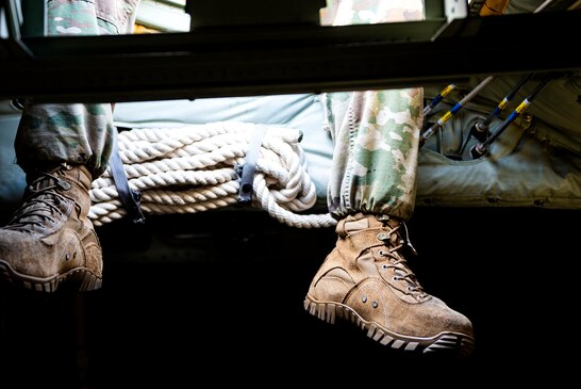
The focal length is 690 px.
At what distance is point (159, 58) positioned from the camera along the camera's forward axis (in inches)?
39.9

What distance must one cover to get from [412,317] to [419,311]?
2cm

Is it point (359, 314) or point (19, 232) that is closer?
point (19, 232)

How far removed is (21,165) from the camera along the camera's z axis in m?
1.48

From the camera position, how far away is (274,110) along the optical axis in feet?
6.90

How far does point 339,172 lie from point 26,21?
849 mm

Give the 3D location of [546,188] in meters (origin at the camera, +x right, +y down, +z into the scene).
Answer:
(0.73, -0.02, 2.00)

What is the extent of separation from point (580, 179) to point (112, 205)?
4.34ft

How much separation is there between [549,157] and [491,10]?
22.4 inches

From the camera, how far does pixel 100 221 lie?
1722 millimetres

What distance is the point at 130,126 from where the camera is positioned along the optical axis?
196 cm

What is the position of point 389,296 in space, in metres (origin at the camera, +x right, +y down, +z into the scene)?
(0.21, 0.22, 1.47)

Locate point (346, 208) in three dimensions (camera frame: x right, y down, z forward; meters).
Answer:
(0.13, 0.03, 1.62)

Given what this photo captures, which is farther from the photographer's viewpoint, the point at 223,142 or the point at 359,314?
the point at 223,142

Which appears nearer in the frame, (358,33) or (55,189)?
(358,33)

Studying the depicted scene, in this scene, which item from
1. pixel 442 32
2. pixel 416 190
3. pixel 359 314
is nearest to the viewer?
pixel 442 32

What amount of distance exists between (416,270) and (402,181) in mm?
1112

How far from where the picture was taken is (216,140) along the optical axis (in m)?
1.82

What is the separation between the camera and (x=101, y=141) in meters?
1.51

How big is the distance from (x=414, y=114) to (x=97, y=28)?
0.75m

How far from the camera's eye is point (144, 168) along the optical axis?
5.89ft

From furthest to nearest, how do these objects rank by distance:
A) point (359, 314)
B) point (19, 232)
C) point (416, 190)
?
point (416, 190), point (359, 314), point (19, 232)

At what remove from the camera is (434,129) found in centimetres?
194
